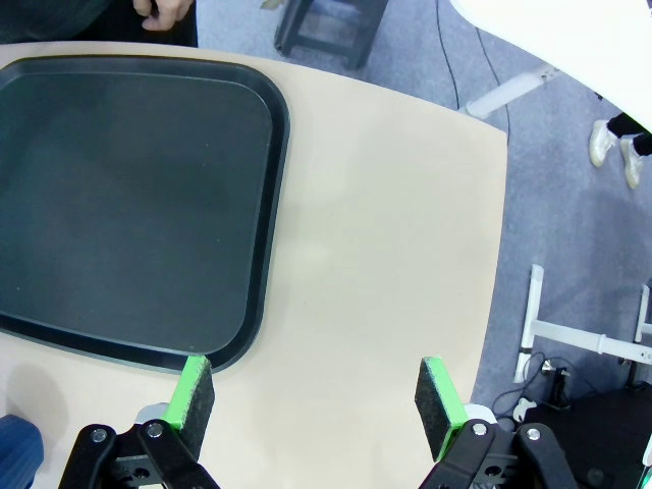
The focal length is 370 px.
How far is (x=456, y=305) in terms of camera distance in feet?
1.15

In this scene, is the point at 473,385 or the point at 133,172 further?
the point at 473,385

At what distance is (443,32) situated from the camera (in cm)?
131.4

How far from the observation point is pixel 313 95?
32.2cm

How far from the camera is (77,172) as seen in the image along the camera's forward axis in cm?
27.3

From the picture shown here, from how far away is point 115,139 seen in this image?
0.28 metres

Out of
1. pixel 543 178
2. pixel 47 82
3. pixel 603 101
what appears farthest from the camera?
pixel 603 101

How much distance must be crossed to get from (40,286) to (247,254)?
202 mm

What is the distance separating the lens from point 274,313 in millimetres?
315

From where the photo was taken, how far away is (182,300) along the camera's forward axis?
293 millimetres

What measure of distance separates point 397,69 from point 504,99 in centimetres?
67.6

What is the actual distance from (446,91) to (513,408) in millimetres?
1339

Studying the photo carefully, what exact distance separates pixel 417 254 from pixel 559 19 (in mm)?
451

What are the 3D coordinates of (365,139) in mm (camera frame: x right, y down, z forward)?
(36, -107, 332)

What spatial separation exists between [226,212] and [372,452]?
0.27 metres

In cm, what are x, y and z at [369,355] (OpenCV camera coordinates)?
(3.9, 9.4, 33.1)

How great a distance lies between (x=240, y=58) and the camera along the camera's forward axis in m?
0.30

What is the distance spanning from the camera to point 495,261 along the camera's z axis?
36.0 centimetres

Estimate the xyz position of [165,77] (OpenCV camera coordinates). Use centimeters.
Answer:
(-14.8, -16.1, 28.9)

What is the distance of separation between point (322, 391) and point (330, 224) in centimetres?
15.2

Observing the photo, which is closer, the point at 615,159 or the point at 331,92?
the point at 331,92

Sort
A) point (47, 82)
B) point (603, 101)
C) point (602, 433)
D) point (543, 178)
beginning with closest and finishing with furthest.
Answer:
point (47, 82), point (602, 433), point (543, 178), point (603, 101)

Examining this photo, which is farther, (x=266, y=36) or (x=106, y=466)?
(x=266, y=36)
